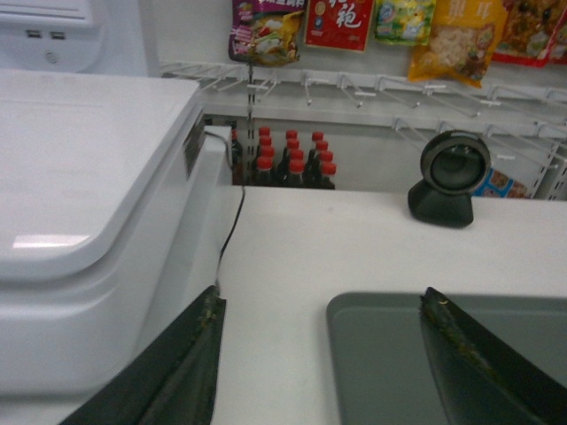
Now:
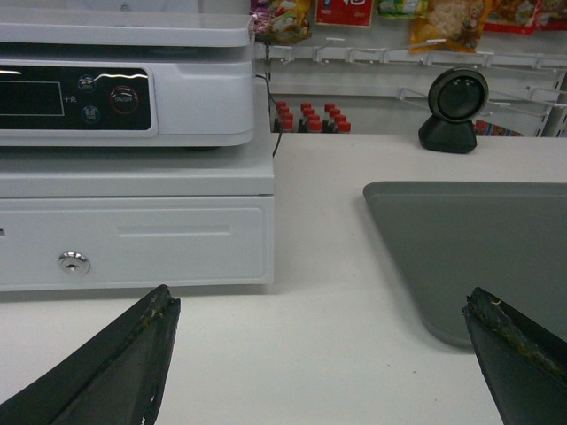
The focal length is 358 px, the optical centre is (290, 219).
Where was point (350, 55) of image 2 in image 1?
[342, 81]
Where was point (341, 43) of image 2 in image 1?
[333, 67]
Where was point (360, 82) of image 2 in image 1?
[352, 109]
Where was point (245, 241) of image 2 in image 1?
out of view
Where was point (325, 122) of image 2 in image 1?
[312, 153]
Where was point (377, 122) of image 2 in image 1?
[370, 152]
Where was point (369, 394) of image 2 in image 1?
out of view
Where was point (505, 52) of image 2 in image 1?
[513, 84]
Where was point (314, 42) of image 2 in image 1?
[303, 64]
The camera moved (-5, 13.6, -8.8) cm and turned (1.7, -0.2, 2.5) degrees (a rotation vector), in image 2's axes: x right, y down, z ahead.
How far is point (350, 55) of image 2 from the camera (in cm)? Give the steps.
In image 1: (342, 81)
Lens distortion: small
Corrected for the turn = (342, 81) rotated by (-1.7, 0.2, -2.5) degrees = (337, 91)
Shift in y = 91 - 55 = 36 px
Pixels from centre = 91 - 219 = -128 px
Depth = (focal length × move down - pixels from centre × move ahead) / shift = (358 × 13.6 - (-128) × (-8.8)) / 36 = (4868.8 - 1126.4) / 36 = 3742.4 / 36 = 104.0 cm
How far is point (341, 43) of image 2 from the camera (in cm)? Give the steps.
In image 1: (333, 67)
Lens distortion: small
Corrected for the turn = (333, 67) rotated by (-1.7, 0.2, -2.5) degrees = (327, 78)
Shift in y = 78 - 43 = 35 px
Pixels from centre = 78 - 219 = -141 px
Depth = (focal length × move down - pixels from centre × move ahead) / shift = (358 × 13.6 - (-141) × (-8.8)) / 35 = (4868.8 - 1240.8) / 35 = 3628 / 35 = 103.7 cm
